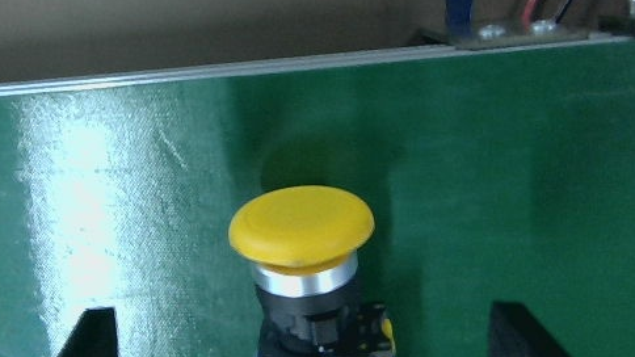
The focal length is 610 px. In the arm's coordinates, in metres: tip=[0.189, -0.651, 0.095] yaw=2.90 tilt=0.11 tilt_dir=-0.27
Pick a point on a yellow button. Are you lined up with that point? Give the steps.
Yellow button: pixel (299, 226)
Spot straight below the gripper: (300, 302)
Offset right in the image: about -0.001 m
Offset up in the image: about 0.020 m
Image right, in the arm's axes = (cos(yaw), sin(yaw)) = (cos(2.90), sin(2.90)) = (-0.971, 0.239)
Image up, in the arm's axes = (-sin(yaw), cos(yaw)) = (-0.239, -0.971)
Move = offset right * image right + offset up * image up = -0.001 * (-0.971, 0.239) + 0.020 * (-0.239, -0.971) = (-0.004, -0.020) m
Target = tip + move = (0.189, -0.651) + (-0.004, -0.020) = (0.185, -0.671) m
Distance to move = sqrt((-0.004)^2 + (-0.020)^2) = 0.02040 m
Lined up (within 0.02 m)? 0.02040 >= 0.02, so no
